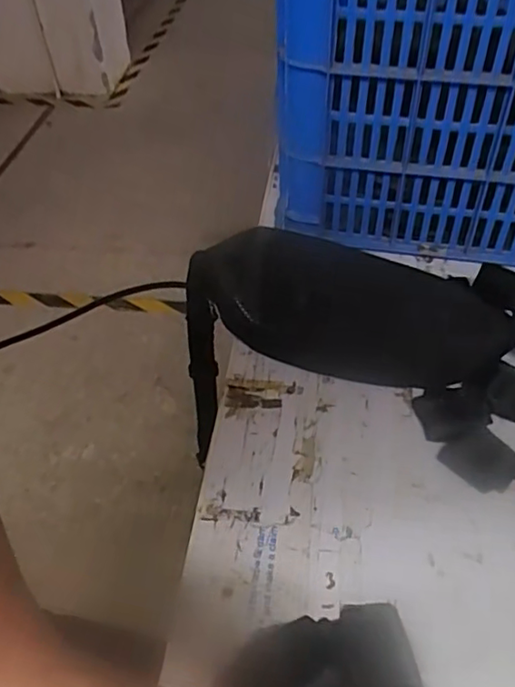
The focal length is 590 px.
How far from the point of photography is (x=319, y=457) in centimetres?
47.2

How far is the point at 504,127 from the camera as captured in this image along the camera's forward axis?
1.786 ft

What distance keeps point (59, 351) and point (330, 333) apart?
4.581ft

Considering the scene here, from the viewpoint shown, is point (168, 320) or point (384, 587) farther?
point (168, 320)

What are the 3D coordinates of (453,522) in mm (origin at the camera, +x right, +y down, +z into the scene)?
(144, 132, 428)

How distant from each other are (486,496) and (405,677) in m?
0.155

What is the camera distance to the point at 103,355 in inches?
70.53

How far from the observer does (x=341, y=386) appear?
0.528m

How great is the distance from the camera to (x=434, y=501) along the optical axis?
0.442m

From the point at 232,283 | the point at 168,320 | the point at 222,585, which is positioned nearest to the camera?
the point at 222,585

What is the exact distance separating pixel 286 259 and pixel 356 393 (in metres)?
0.137

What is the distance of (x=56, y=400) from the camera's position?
1.590m

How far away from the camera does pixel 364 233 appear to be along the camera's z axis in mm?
663

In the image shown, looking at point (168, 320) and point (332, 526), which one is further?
point (168, 320)

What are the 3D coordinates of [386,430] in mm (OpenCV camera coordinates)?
(108, 73, 492)

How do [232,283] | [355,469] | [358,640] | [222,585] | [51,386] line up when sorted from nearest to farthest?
[358,640] < [222,585] < [355,469] < [232,283] < [51,386]

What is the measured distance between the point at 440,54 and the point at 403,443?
0.353m

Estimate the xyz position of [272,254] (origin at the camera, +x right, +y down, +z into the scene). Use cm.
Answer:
(1.3, -8.0, 54.1)

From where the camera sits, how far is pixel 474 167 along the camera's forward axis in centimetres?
57.8

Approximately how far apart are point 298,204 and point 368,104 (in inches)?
5.44

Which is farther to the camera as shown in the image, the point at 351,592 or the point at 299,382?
the point at 299,382

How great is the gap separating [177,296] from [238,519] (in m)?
1.448

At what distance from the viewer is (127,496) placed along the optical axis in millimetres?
1371
